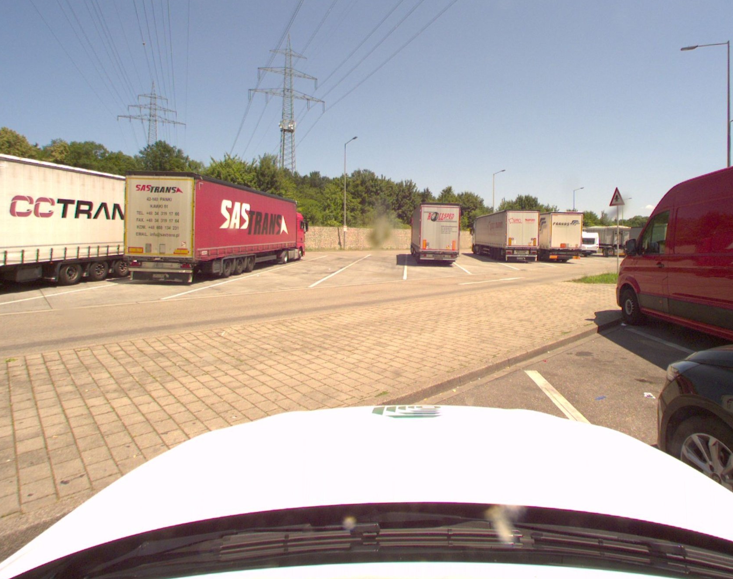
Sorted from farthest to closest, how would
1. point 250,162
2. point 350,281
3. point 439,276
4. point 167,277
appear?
point 250,162 → point 439,276 → point 350,281 → point 167,277

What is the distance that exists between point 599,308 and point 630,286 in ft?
3.97

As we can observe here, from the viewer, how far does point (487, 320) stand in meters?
7.78

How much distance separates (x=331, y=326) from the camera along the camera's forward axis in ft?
24.7

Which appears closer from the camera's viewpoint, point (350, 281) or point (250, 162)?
point (350, 281)

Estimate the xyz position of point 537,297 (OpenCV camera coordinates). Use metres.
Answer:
(4.51, 0.20, 10.83)

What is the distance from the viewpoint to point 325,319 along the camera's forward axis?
8072 mm

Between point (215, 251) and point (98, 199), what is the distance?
4465 mm

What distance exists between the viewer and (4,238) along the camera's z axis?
13.0 meters

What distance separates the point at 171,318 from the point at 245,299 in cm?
312

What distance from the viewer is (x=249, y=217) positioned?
67.1 feet

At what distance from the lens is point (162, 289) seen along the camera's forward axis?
593 inches

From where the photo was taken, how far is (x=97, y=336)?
7464 millimetres

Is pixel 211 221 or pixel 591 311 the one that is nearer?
pixel 591 311

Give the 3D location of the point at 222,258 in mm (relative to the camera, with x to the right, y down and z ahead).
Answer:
(-5835, -1297, 17906)

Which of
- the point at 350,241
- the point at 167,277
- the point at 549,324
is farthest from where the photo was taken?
the point at 350,241

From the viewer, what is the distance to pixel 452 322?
7.65 metres

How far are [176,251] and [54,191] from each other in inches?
176

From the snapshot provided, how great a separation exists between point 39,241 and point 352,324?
39.8 ft

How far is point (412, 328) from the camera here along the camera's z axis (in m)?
7.18

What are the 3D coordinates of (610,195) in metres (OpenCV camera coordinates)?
(9.79, -3.67, 15.88)

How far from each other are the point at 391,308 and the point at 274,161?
42475mm

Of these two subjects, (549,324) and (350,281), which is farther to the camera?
(350,281)
